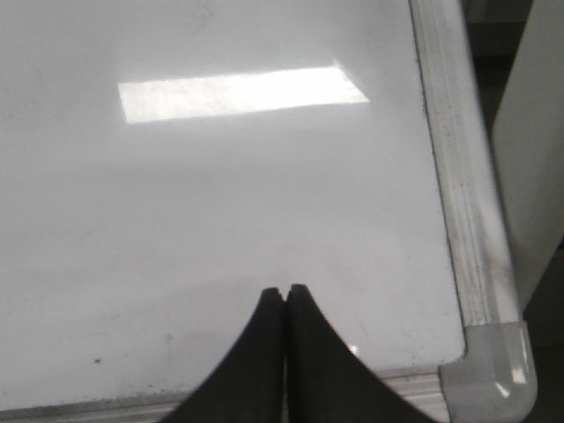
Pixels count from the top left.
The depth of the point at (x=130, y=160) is sixteen centimetres.
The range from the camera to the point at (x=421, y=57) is seventeen centimetres.
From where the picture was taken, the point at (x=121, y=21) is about seventeen centimetres away.
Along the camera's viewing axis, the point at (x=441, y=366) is fourteen centimetres out.
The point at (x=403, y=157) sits sixteen centimetres from the camera.
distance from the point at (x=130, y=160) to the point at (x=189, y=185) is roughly two centimetres
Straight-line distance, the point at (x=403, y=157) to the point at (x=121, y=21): twelve centimetres.
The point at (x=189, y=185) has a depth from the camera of sixteen centimetres.
